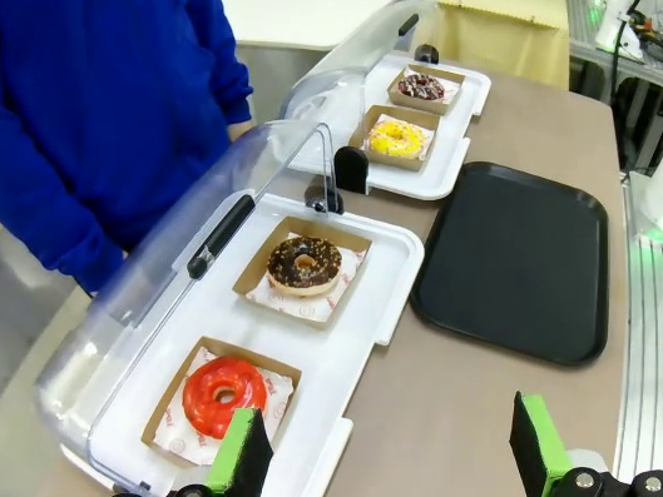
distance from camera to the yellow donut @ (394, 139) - 29.3 inches
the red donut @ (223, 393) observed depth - 18.0 inches
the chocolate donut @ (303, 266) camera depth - 22.5 inches
